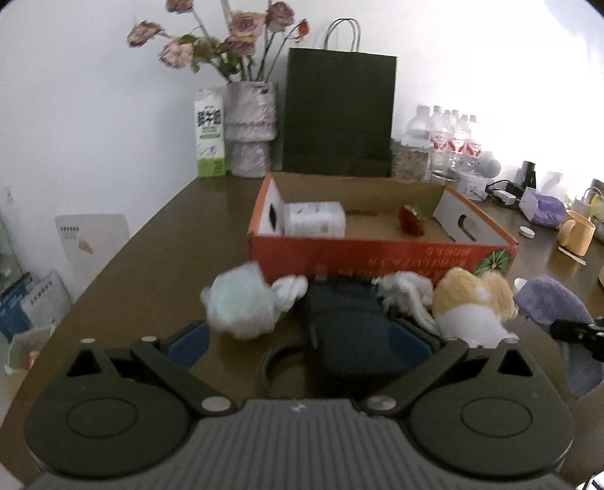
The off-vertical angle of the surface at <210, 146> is 1 degree.
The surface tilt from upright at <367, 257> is 2 degrees.
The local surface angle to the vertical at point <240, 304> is 57 degrees.
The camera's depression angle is 30 degrees.
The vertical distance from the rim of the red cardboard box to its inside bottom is 6.9 cm.
